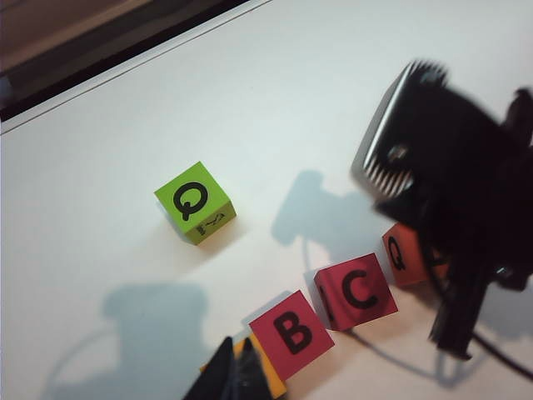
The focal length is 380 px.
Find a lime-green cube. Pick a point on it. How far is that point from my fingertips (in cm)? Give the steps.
Where the fingertips would meet: at (236, 352), depth ≈ 9.5 cm
Lime-green cube: at (196, 203), depth ≈ 34.2 cm
Ahead = object depth - fingertip depth = 34.2 - 9.5 = 24.7 cm
Right of the fingertips ≈ -6.0 cm
Down from the fingertips ≈ -3.6 cm
Straight-line distance = √(ahead² + right² + down²) = √(24.7² + (-6.0)² + (-3.6)²) = 25.7 cm
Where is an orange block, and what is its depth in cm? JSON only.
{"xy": [400, 241], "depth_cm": 33.0}
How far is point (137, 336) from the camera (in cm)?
35.5
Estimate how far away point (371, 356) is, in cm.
34.3
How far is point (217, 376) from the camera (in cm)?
8.0
